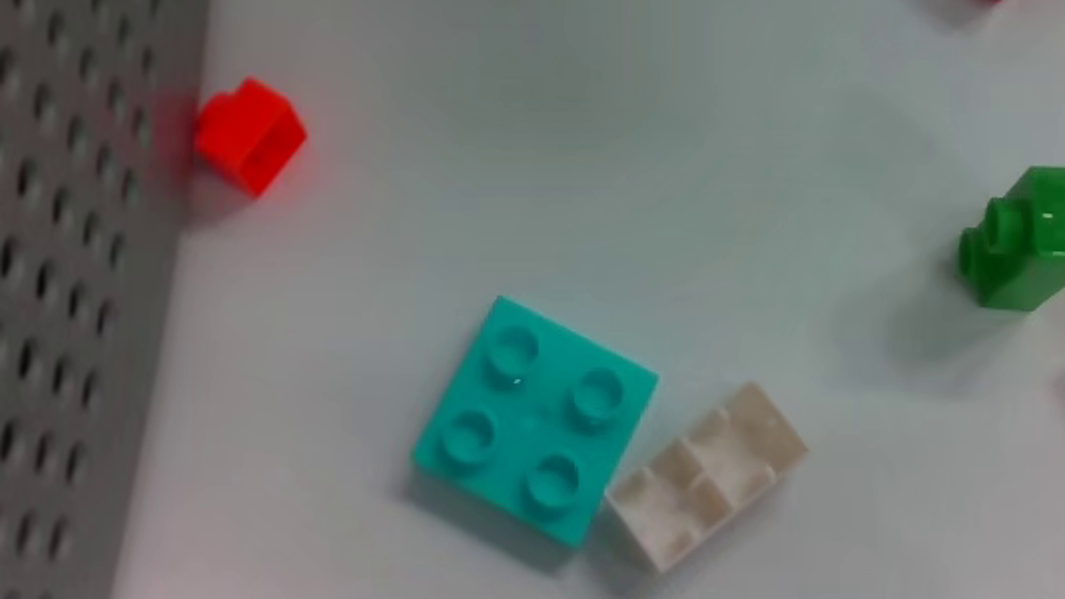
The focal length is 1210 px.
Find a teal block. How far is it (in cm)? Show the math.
Pixel: (533, 424)
Edge pixels: (494, 503), (578, 336)
Size in pixels = √((578 − 494)² + (503 − 336)²) = 187 px
Actual size ≈ 3.0 cm
Depth = focal length × actual size ÷ size in pixels = 1210 × 3.0 ÷ 187 = 19.4 cm
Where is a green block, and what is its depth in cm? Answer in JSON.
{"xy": [1034, 244], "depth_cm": 18.8}
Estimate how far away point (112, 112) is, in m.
0.175
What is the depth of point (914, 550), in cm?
20.1
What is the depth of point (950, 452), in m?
0.207
